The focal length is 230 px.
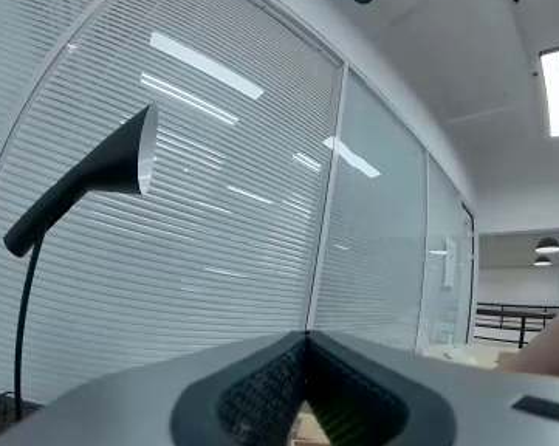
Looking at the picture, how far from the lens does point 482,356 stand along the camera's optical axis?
1022mm

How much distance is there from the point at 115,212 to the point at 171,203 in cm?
14.8

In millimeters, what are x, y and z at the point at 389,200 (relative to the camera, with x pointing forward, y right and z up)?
(1241, 627, 130)

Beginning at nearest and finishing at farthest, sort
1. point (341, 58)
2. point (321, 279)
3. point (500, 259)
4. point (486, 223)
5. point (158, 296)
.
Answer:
point (158, 296) → point (321, 279) → point (341, 58) → point (486, 223) → point (500, 259)

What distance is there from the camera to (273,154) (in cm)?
82.6

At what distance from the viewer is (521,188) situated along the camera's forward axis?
2346 mm

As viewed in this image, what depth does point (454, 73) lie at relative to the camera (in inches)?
71.94

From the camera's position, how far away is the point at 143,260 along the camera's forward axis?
1.884 ft

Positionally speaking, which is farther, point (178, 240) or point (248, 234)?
point (248, 234)

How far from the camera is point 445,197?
72.84 inches

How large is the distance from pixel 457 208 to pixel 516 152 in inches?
72.45

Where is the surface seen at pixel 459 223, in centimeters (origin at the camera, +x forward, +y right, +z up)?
(209.0, 192.3, -1.1)

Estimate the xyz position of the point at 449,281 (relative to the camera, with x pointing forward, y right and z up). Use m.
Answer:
(1.824, 1.584, -0.557)

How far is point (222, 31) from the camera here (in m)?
0.72

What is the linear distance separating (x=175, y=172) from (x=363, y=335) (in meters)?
1.07

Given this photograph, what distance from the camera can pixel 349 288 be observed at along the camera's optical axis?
39.11 inches

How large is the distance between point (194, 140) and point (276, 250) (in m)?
0.44

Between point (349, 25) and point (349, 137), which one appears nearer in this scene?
point (349, 137)

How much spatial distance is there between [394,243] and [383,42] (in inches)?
63.11

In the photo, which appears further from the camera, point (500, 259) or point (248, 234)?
point (500, 259)

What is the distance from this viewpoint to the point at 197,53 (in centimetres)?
67.2

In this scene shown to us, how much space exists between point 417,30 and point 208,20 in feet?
6.78

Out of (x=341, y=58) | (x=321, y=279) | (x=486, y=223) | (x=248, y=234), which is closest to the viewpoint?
(x=248, y=234)
